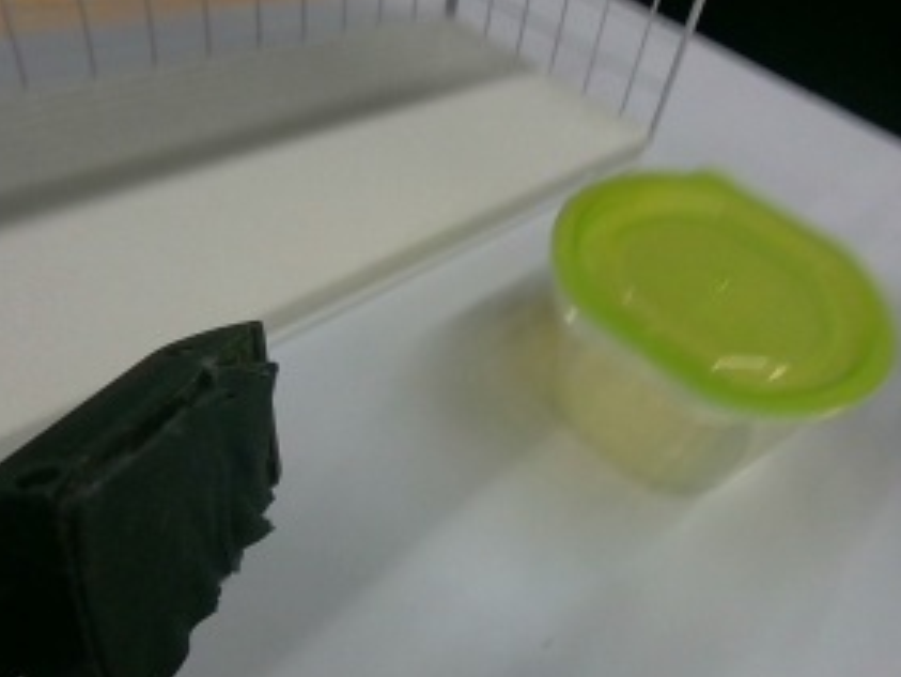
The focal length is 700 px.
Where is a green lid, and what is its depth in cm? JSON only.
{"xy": [723, 290], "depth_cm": 21.0}
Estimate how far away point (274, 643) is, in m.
0.164
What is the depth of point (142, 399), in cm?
6.8
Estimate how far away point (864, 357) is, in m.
0.193
